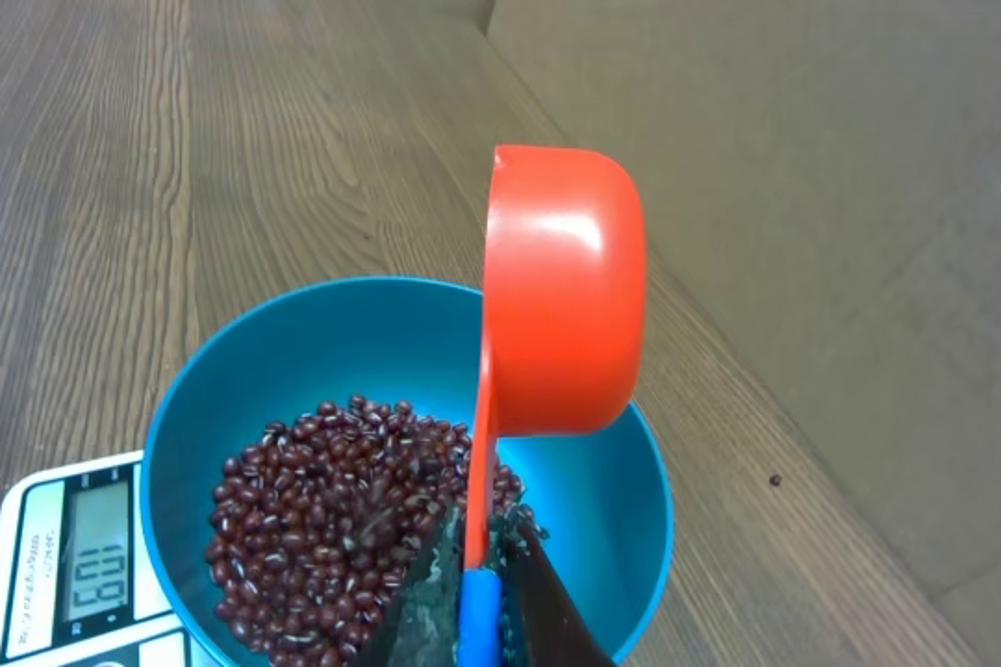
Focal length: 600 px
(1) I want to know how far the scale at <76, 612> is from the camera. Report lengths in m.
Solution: 0.208 metres
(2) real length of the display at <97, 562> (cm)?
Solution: 4.9 centimetres
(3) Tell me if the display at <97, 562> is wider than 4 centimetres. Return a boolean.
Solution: False
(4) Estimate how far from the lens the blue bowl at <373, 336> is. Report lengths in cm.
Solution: 26.0 centimetres
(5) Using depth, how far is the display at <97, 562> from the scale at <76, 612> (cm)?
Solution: 1.8 centimetres
